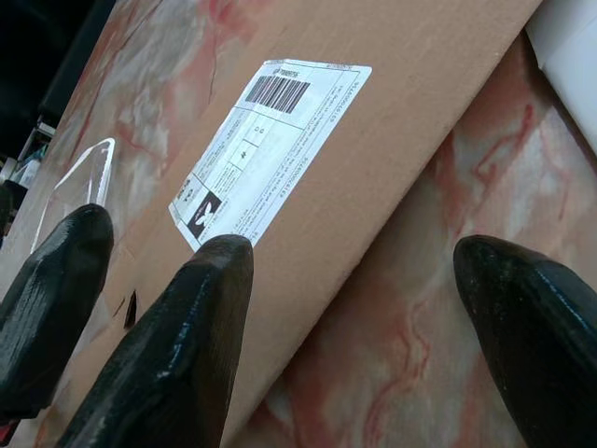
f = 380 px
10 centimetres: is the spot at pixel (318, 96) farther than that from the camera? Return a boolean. True
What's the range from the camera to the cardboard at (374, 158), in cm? 11.5
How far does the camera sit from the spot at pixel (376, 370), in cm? 10.6
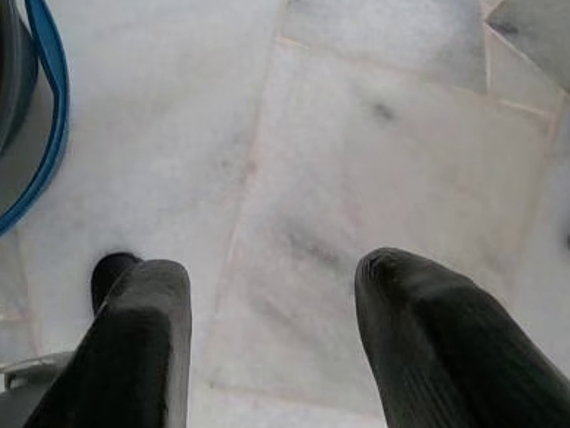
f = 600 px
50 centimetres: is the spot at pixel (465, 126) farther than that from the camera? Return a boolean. True
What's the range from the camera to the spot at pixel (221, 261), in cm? 64.8
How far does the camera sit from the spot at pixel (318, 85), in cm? 66.3
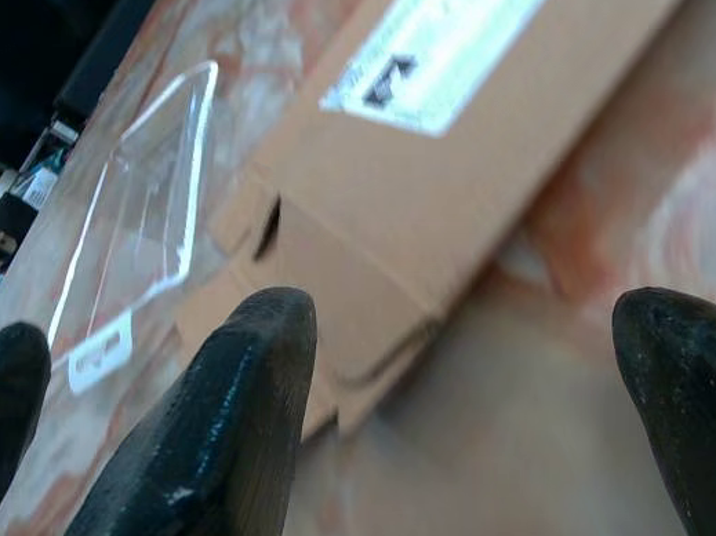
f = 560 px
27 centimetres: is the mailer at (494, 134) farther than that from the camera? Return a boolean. False
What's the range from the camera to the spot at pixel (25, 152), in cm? 103.5
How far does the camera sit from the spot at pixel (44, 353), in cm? 15.6
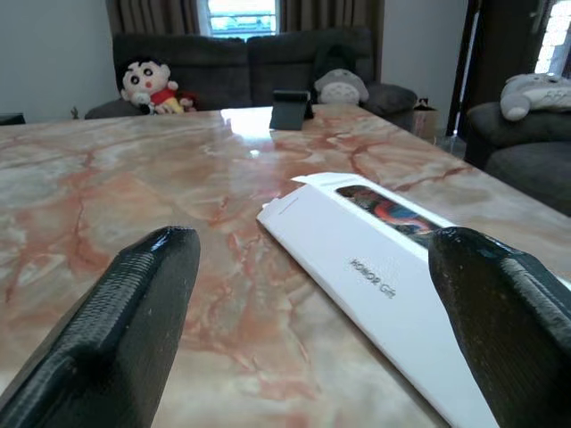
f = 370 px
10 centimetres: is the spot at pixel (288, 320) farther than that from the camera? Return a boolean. True
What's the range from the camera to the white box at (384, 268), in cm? 23.6
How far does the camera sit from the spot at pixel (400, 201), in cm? 30.8
